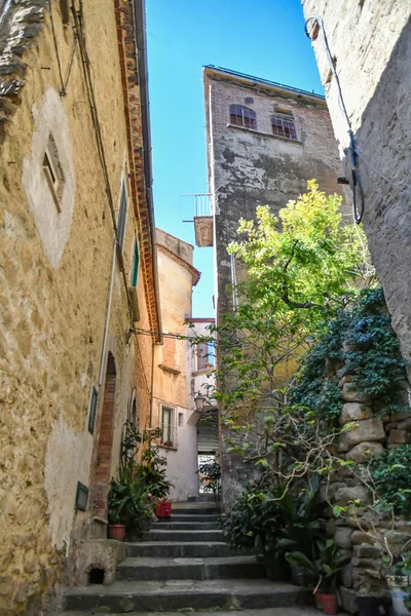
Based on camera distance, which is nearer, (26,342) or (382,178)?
(26,342)

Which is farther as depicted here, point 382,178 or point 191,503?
point 191,503

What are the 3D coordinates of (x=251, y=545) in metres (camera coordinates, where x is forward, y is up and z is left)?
(4.97, -2.84, -0.55)

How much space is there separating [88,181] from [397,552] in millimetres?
4713

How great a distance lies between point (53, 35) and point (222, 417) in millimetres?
6954

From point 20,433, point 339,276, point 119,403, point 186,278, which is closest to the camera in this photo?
point 20,433

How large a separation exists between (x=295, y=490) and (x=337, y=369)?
1945 mm

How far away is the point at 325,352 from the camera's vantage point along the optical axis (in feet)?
18.1

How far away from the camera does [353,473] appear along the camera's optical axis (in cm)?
432

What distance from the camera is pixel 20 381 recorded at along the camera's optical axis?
2658 millimetres

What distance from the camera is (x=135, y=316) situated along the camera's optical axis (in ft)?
27.9

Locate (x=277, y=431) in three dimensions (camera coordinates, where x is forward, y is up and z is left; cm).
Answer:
(607, -181, -106)

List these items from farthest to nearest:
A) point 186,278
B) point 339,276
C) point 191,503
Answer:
1. point 186,278
2. point 191,503
3. point 339,276

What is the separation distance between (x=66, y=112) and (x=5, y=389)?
2386 millimetres

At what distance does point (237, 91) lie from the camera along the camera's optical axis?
46.8 ft

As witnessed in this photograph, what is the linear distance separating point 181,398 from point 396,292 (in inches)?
485

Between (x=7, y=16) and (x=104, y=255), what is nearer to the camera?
(x=7, y=16)

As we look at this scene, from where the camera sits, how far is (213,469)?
1000 centimetres

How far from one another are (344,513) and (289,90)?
14.5 metres

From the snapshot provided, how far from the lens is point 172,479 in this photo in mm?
13547

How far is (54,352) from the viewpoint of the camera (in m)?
3.35

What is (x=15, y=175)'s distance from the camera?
250 cm

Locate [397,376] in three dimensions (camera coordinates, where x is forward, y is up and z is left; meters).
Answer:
(4.52, -0.74, -2.08)
